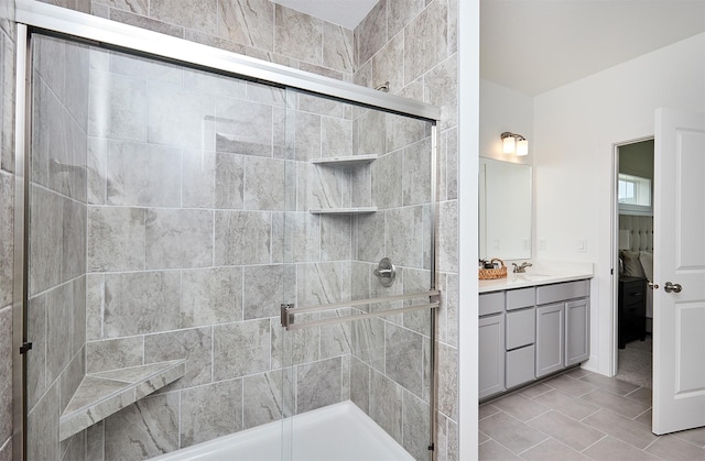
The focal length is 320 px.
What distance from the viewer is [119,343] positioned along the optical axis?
1.31 metres

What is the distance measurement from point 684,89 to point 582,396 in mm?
2509

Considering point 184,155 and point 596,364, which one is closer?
point 184,155

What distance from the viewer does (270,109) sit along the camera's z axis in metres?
1.38

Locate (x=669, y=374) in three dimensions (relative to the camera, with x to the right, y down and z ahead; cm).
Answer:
(197, 90, 201)

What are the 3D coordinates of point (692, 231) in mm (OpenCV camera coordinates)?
(2171, 7, 2068)

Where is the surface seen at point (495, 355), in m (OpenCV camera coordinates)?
(1.02, 0.89, 2.31)

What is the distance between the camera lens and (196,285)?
4.92 ft

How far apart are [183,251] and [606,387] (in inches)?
129

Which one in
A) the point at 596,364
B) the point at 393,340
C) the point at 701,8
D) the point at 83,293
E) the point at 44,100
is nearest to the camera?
the point at 44,100

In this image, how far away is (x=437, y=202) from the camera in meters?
1.54

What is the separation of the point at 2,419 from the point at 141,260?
0.64 m

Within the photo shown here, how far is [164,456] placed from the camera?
1.47 m

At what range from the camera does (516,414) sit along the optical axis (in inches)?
88.4

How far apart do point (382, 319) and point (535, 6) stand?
2228 mm

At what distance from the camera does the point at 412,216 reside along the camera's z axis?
1.50 metres

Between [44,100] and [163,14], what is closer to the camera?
[44,100]

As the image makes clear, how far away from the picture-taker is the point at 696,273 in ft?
6.75

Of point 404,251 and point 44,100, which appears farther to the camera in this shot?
point 404,251

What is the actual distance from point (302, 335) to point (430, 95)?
127 centimetres

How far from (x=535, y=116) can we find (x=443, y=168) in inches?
106

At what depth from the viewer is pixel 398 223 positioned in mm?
1477

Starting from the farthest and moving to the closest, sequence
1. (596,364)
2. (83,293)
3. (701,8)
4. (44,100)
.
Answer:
1. (596,364)
2. (701,8)
3. (83,293)
4. (44,100)
